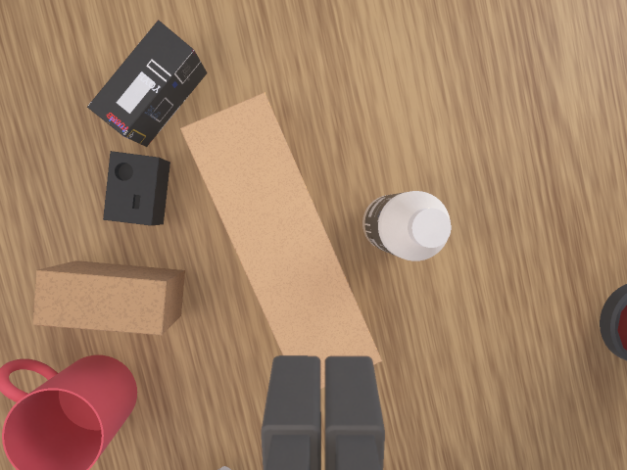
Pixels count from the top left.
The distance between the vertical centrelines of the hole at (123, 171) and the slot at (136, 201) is 0.03 metres.
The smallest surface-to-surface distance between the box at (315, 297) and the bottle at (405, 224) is 0.04 metres.
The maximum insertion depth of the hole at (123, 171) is 0.01 metres.
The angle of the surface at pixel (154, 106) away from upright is 1 deg.
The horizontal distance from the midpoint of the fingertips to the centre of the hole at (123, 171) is 0.17 metres.
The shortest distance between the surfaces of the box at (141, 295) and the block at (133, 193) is 0.04 metres.
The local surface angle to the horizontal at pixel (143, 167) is 0 deg.
